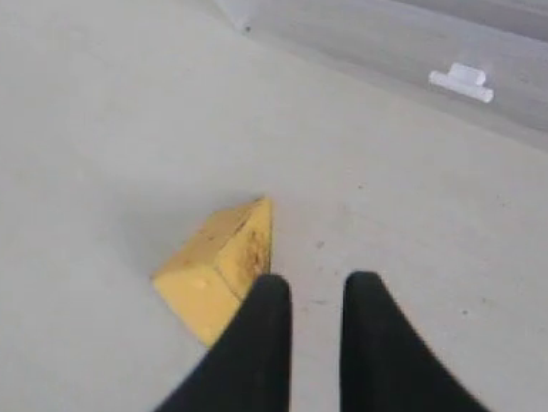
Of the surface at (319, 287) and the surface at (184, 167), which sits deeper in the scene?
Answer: the surface at (184, 167)
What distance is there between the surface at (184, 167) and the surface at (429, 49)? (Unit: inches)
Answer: about 6.3 inches
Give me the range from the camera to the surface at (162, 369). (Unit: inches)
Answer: about 13.6 inches
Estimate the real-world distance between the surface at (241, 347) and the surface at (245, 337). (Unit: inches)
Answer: about 0.1 inches
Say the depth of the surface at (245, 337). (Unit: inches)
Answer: about 3.8 inches
